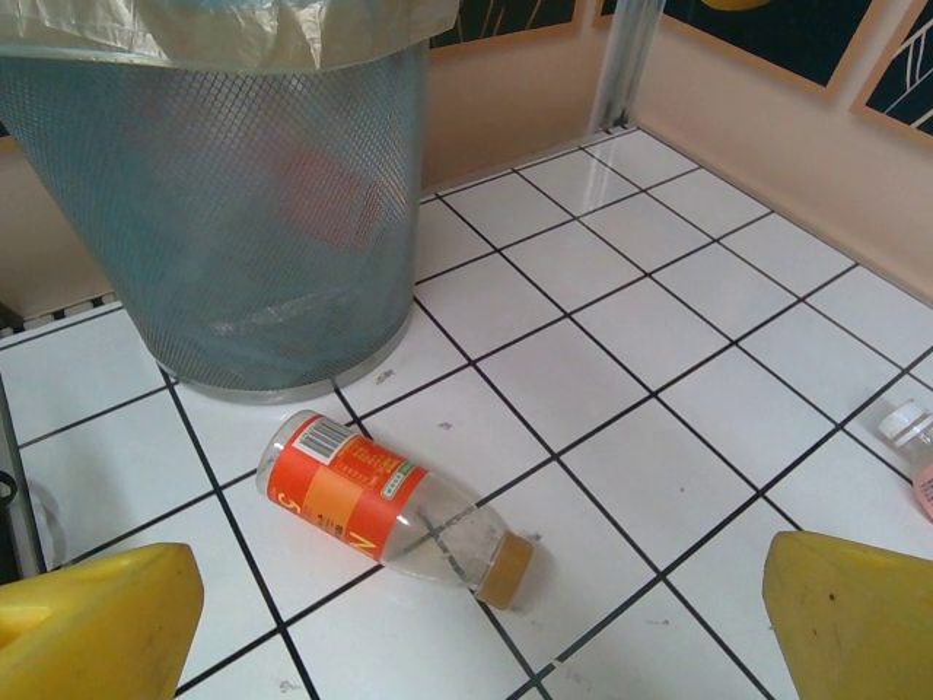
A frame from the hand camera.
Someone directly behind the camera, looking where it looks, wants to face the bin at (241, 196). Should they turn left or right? left
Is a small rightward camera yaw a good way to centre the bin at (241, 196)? no
